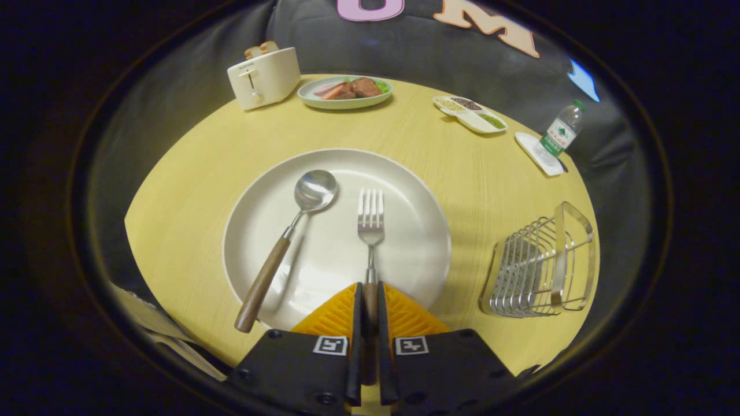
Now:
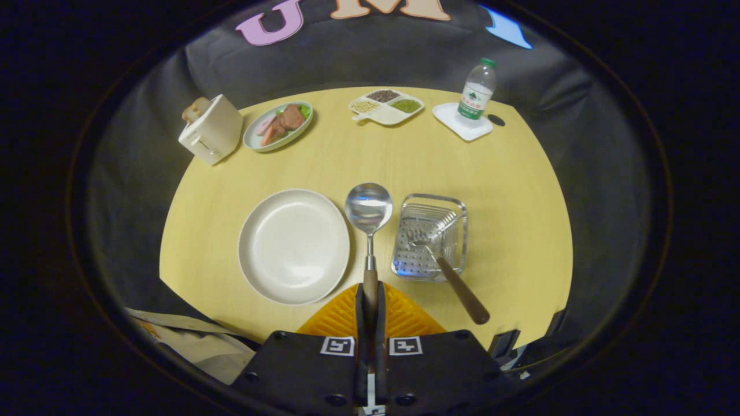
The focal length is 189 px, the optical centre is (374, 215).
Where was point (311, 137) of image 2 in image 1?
[385, 112]
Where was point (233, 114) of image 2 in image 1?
[295, 70]
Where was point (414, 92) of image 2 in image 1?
[493, 112]
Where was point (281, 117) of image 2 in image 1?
[352, 83]
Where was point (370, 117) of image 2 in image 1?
[458, 116]
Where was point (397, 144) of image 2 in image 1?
[486, 153]
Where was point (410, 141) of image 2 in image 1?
[498, 155]
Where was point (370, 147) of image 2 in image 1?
[458, 145]
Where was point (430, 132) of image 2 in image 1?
[511, 153]
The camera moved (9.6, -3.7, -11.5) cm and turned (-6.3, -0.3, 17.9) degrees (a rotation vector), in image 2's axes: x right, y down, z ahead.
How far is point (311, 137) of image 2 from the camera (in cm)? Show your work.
Same point in image 1: (385, 112)
Lens distortion: too large to triangulate
Depth: about 39.7 cm
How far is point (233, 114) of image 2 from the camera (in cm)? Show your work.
Same point in image 1: (295, 70)
Lens distortion: too large to triangulate
Depth: about 38.5 cm
